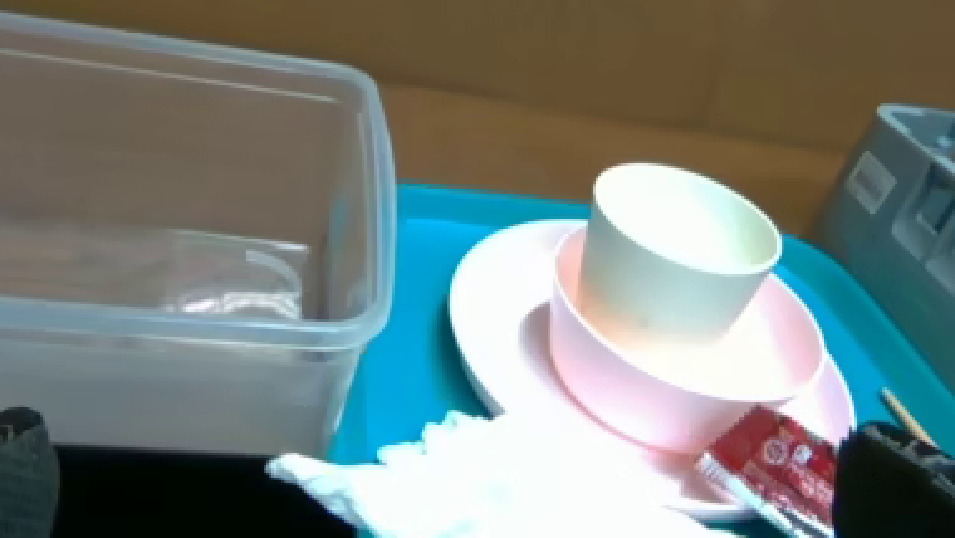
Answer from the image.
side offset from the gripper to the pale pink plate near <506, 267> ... right: 2.8 cm
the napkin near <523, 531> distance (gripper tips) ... 16.8 cm
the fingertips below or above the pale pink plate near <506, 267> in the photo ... below
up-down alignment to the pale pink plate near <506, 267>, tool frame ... down: 15.2 cm
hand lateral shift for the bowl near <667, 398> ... right: 8.2 cm
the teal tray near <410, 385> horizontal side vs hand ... left
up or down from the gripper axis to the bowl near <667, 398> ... down
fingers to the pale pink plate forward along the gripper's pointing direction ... 27.2 cm
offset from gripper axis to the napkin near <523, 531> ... right: 2.3 cm, down: 13.3 cm
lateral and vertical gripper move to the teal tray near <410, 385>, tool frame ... left: 1.6 cm, down: 16.2 cm
